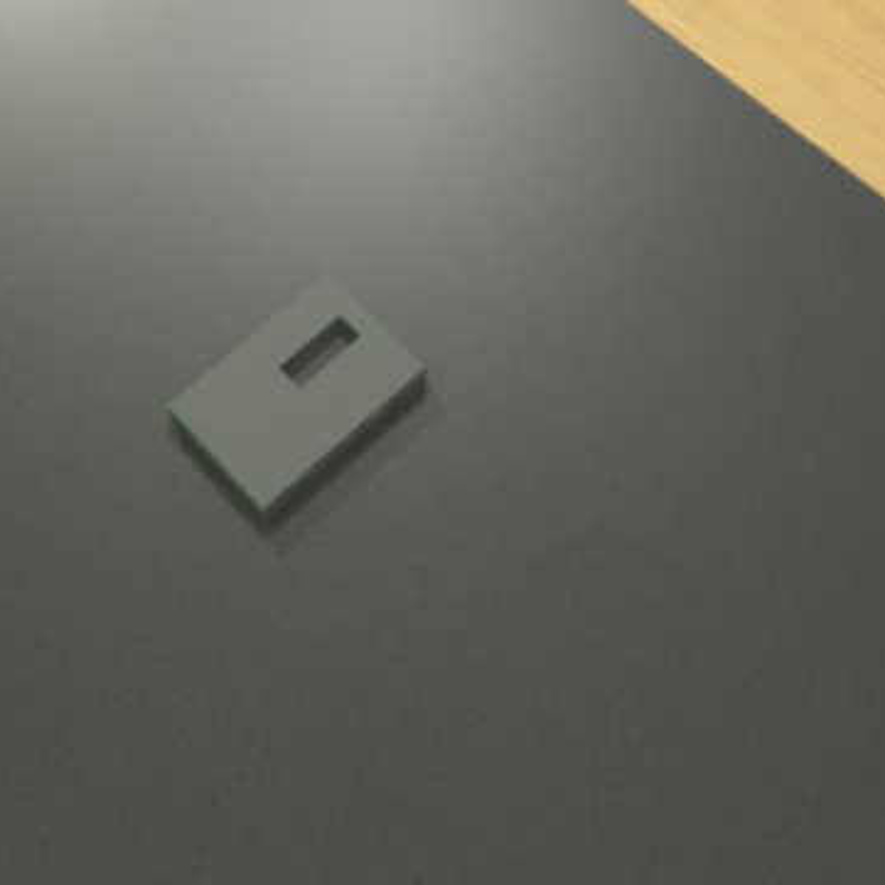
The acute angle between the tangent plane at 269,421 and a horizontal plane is 0°.
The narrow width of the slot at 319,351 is 0.9 centimetres.
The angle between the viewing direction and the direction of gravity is 17°.
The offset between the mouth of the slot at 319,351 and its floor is 0.6 centimetres.
